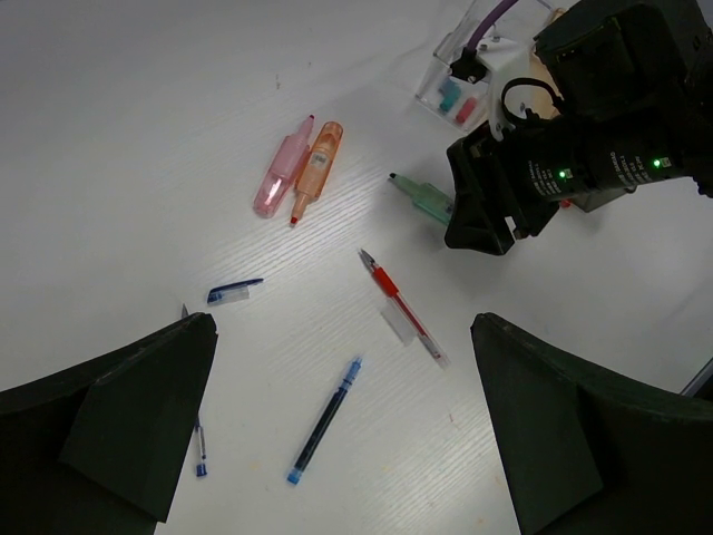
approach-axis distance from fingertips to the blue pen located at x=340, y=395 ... 7 centimeters
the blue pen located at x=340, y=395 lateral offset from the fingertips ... Left 1 centimeter
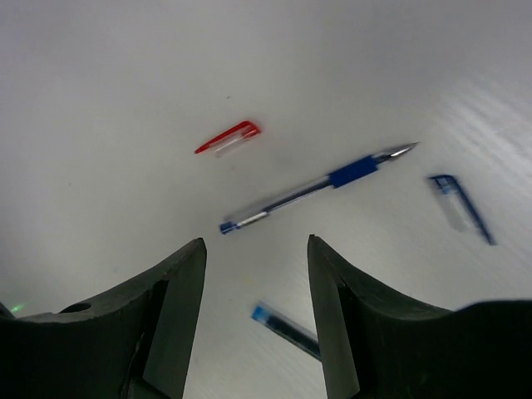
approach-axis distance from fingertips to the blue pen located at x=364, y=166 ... 6 centimeters
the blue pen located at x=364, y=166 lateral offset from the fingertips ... Right 6 centimeters
